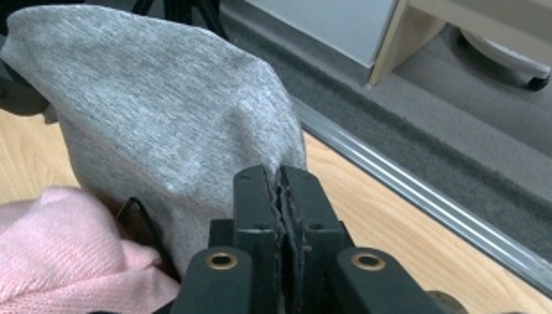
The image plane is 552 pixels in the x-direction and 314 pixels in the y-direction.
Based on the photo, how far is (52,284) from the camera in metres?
0.113

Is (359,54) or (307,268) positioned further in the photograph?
(359,54)

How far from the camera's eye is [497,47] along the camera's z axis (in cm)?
155.9

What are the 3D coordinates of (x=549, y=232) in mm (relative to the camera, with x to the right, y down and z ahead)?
(751, 210, 1138)

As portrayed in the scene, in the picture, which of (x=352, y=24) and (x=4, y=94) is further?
(x=352, y=24)

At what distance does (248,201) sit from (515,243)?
122.0cm

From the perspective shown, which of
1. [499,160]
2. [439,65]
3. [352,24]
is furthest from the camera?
[439,65]

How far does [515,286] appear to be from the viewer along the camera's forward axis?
13.98 inches

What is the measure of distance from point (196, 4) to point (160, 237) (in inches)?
55.11

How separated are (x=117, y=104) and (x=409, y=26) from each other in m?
1.437

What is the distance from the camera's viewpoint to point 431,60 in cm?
163.7

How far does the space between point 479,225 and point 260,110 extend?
1.164 meters

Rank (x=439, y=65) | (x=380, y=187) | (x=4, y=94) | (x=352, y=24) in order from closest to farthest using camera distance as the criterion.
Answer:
(x=4, y=94) → (x=380, y=187) → (x=352, y=24) → (x=439, y=65)

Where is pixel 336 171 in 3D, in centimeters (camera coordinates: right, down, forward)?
(6.2, 1.5, 41.7)

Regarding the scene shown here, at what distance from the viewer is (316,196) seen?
0.300ft

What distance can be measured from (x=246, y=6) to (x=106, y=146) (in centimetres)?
164.9

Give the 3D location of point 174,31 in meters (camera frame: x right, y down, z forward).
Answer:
(-0.035, -0.043, 0.132)

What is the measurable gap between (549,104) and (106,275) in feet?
5.774

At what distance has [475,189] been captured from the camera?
1.211 m

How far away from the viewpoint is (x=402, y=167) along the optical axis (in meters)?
1.232

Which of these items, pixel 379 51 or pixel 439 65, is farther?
pixel 439 65

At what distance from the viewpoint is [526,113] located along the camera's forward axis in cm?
147.6

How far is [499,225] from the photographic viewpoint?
1.135 meters
